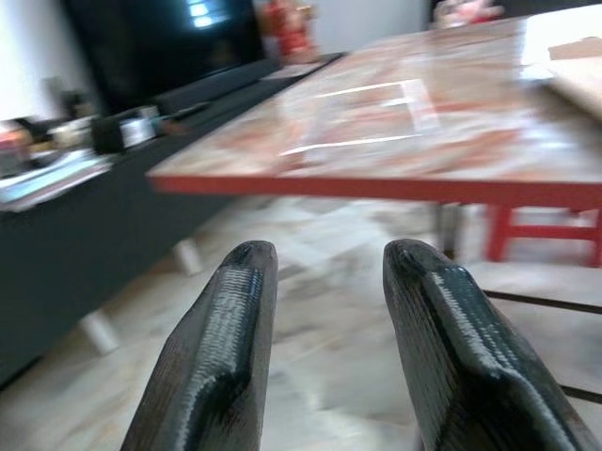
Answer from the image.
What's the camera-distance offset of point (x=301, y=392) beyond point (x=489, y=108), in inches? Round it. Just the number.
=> 23
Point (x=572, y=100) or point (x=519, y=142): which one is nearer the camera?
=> point (x=519, y=142)
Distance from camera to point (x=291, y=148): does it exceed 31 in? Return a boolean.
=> False
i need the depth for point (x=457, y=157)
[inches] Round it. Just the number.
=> 11
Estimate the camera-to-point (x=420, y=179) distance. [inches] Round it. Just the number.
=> 10
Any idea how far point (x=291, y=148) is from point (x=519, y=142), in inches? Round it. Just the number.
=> 7
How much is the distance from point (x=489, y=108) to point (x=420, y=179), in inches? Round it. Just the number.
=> 6
